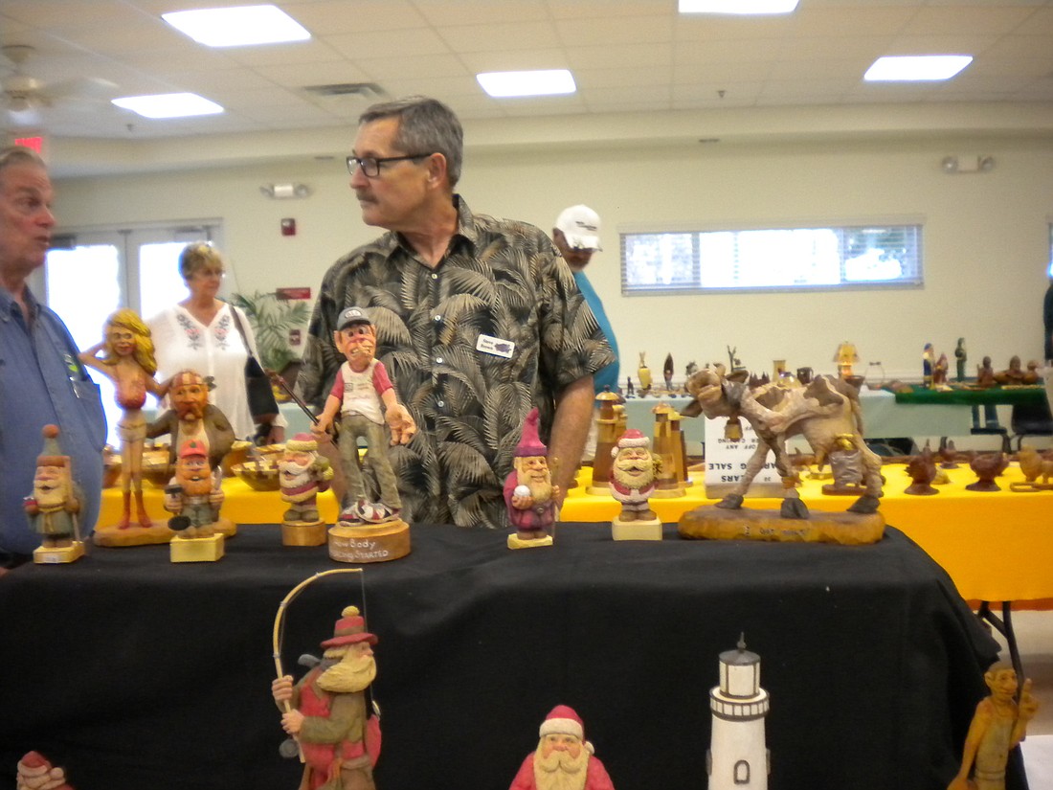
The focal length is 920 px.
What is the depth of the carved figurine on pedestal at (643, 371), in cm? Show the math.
Edges: (642, 352), (646, 394)
Real size ≈ 26.9 cm
Size in pixels = √((646 - 642)² + (394 - 352)²) = 42 px
Distance = focal length · real size / size in pixels = 920 · 26.9 / 42 = 589.2 cm
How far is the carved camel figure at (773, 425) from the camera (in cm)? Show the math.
Edges: (683, 411), (860, 411)
Real size ≈ 30.3 cm
Size in pixels = 860 - 683 = 177 px
Distance = focal length · real size / size in pixels = 920 · 30.3 / 177 = 157.5 cm
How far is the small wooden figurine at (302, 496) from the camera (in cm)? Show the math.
Edges: (303, 433), (310, 547)
Real size ≈ 19.5 cm
Size in pixels = √((310 - 303)² + (547 - 433)²) = 114 px
Distance = focal length · real size / size in pixels = 920 · 19.5 / 114 = 157.4 cm
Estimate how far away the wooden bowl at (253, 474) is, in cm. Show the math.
Edges: (234, 474), (278, 474)
Real size ≈ 15.1 cm
Size in pixels = 278 - 234 = 44 px
Distance = focal length · real size / size in pixels = 920 · 15.1 / 44 = 315.7 cm
